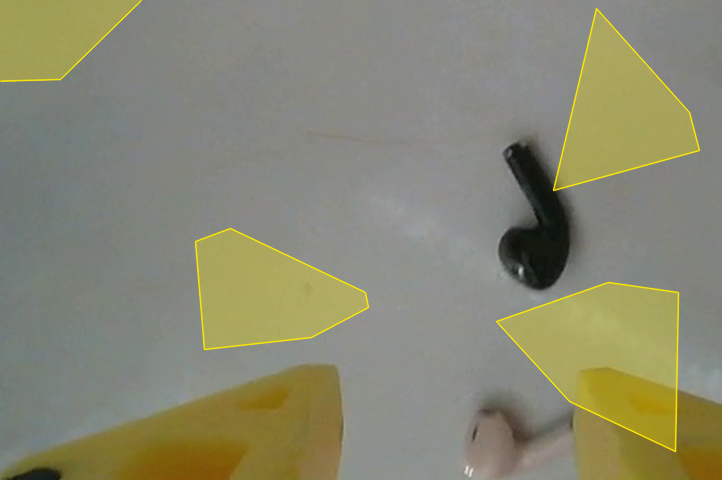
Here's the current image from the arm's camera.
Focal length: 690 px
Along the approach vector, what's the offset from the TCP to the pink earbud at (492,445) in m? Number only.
0.049
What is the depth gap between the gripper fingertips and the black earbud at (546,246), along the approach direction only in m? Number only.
0.057
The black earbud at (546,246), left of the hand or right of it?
right
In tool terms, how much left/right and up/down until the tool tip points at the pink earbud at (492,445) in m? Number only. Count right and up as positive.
+0.009, -0.068
